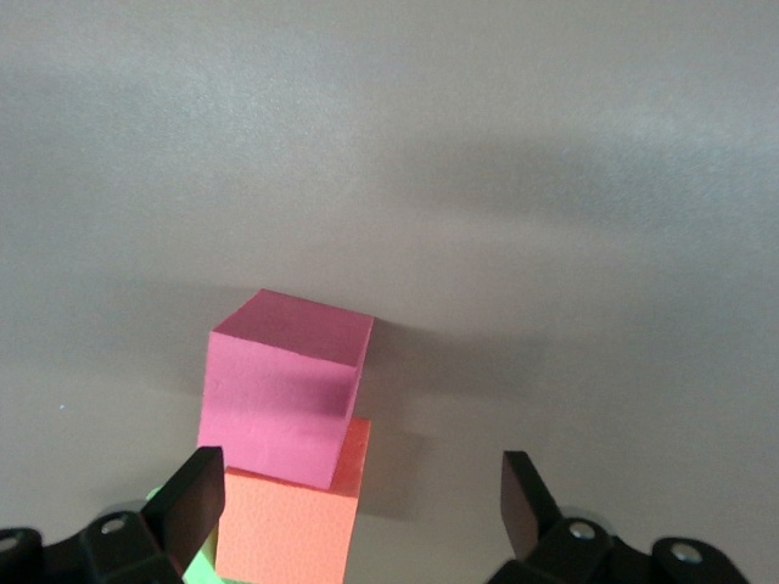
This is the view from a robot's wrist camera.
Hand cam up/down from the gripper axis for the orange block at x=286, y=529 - down
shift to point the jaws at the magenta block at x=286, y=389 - 33 millimetres to the left, 22 millimetres up
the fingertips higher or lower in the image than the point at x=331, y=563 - higher
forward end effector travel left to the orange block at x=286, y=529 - 40 millimetres
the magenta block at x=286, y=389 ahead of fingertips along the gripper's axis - 29 millimetres
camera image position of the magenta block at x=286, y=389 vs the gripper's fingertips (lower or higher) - higher
